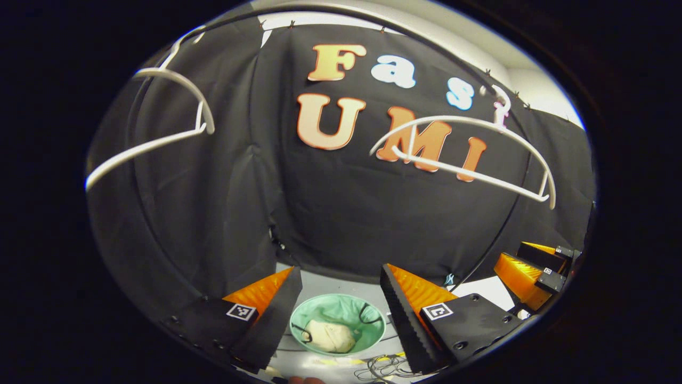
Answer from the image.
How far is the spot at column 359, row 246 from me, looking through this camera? 1.105 m.
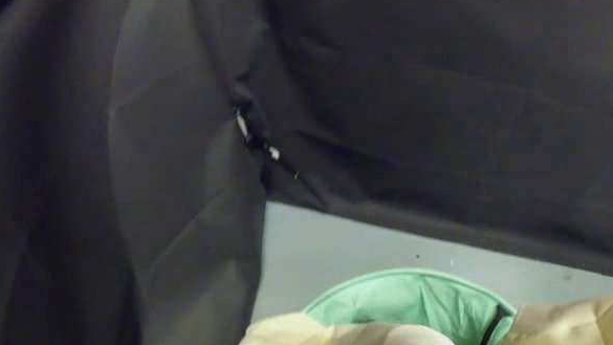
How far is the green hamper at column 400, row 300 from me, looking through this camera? 0.486 m.
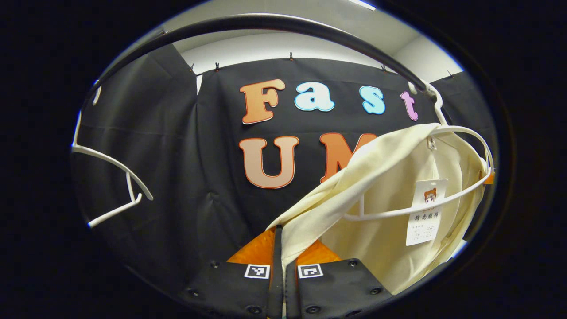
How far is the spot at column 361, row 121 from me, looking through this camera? 0.761 m.
